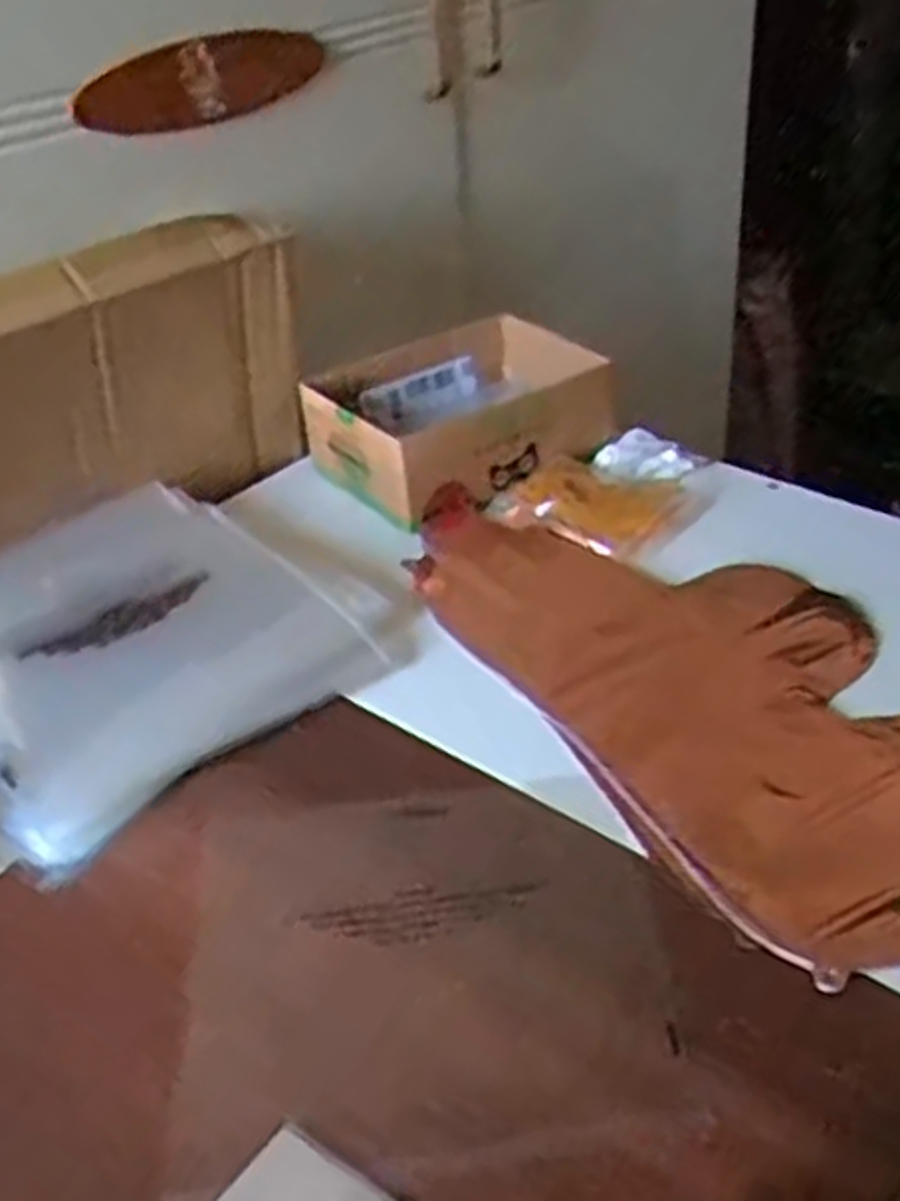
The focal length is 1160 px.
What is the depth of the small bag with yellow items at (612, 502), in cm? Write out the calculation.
Endpoints: (508, 524), (691, 452)
Real size ≈ 13.6 cm
Apparent size = sqrt((691 - 508)^2 + (524 - 452)^2) = 197 px
Distance = focal length * real size / apparent size = 1160 * 13.6 / 197 = 80.1 cm
